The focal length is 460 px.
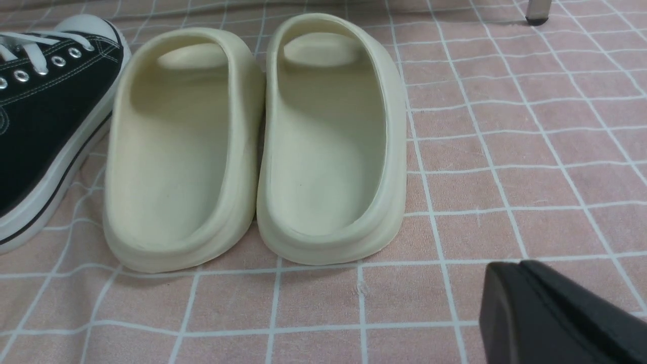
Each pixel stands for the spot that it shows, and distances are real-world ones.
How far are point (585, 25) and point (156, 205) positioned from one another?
0.452m

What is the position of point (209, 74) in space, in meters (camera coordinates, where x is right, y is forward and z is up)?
(-0.103, 0.415, 0.101)

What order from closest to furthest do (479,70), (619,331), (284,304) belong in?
(619,331), (284,304), (479,70)

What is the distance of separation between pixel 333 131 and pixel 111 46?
0.244 m

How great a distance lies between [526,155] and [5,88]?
15.35 inches

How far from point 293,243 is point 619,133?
10.39 inches

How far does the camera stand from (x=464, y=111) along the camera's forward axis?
0.385 meters

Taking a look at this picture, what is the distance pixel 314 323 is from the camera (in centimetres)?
25.5

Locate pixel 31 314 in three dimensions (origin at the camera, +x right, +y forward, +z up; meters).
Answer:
(-0.176, 0.277, -0.077)

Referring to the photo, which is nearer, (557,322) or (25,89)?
(557,322)

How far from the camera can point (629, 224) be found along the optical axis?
0.933 ft

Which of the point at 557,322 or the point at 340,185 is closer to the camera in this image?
the point at 557,322

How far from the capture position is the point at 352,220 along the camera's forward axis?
28.4 cm

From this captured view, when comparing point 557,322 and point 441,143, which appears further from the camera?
point 441,143

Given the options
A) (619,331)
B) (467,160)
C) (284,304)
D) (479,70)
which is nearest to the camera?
(619,331)

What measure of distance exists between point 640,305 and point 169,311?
0.856 feet

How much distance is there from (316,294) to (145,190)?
0.475 feet

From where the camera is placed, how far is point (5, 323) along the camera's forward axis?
27.3 centimetres

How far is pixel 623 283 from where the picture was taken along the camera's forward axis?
25.5 centimetres

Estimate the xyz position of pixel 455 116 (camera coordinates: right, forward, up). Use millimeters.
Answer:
(109, 381, 58)

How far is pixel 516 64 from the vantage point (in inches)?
16.97

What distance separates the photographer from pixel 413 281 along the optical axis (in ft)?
0.880

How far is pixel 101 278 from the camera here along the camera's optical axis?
28.9 centimetres
